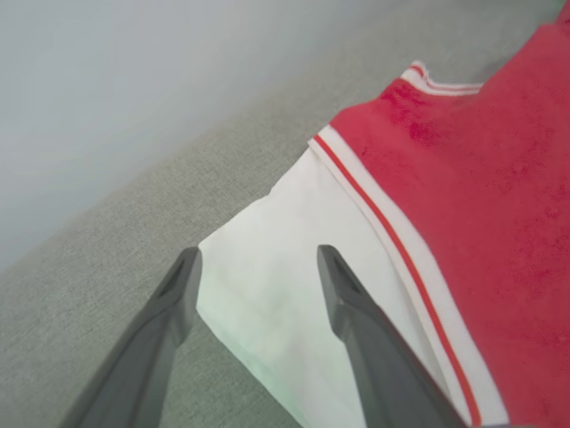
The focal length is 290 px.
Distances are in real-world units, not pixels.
As the crow flies, point (x=512, y=54) to point (x=370, y=223) is 8 inches.
From the lens, point (x=512, y=54) is about 10 inches away.
The direct distance between point (x=434, y=161) and point (x=558, y=22) works out to 8 inches.
Comparing point (x=370, y=223) and point (x=558, y=22), the smaller distance from the camera belongs to point (x=370, y=223).
The distance between the camera and point (x=417, y=72) comes out to 10 inches.
The estimated depth of point (x=185, y=218) from the camera is 8 inches.
Relative to the camera, point (x=434, y=161) sits at a depth of 8 inches.
